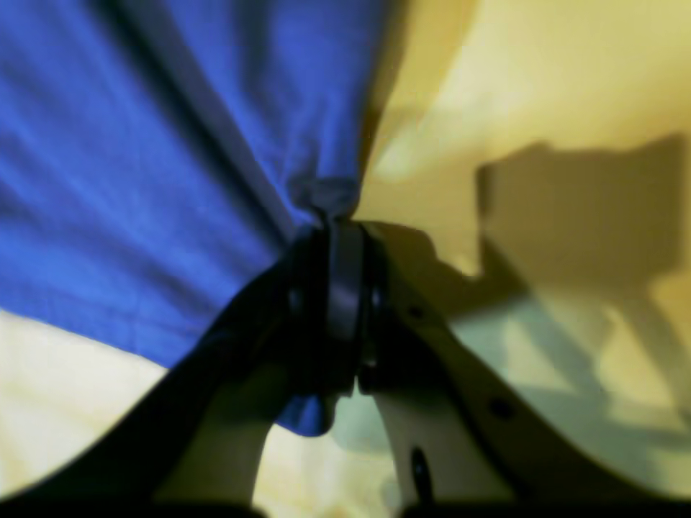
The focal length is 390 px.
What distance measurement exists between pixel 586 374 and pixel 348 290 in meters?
0.075

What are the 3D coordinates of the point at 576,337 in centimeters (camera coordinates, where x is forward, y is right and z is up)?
(11.2, 6.5, -2.2)

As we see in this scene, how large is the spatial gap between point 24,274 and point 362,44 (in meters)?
0.178

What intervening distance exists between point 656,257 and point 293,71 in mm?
108

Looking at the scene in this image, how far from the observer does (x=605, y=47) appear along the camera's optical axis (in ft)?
0.315

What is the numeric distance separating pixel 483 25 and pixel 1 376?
0.268 meters

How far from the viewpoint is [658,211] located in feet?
0.323

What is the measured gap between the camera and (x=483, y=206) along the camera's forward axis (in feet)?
0.370

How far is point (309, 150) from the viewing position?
0.372 feet

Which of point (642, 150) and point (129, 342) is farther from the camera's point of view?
point (129, 342)

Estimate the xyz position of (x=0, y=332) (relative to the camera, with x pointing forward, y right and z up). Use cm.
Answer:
(19.0, -17.6, -3.7)

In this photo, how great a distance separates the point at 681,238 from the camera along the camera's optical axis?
0.098 meters

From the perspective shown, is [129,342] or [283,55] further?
[129,342]

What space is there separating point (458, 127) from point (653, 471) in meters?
0.113

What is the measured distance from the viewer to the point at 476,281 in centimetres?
11.8

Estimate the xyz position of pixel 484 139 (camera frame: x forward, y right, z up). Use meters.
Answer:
(0.109, 0.038, 0.033)

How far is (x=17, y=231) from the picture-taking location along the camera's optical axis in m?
0.168

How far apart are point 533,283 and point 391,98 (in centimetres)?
6.7

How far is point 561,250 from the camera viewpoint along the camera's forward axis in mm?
108

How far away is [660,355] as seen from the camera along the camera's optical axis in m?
0.105
